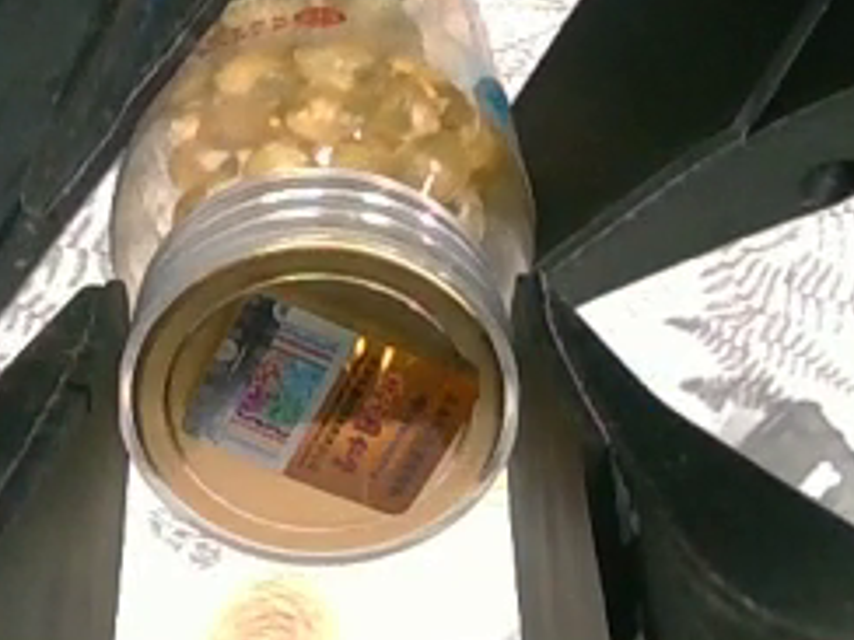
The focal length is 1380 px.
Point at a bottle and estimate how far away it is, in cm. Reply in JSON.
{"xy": [320, 194], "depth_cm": 13.8}
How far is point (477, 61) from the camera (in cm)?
17.5
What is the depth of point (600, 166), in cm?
17.5
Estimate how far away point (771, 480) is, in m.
0.094
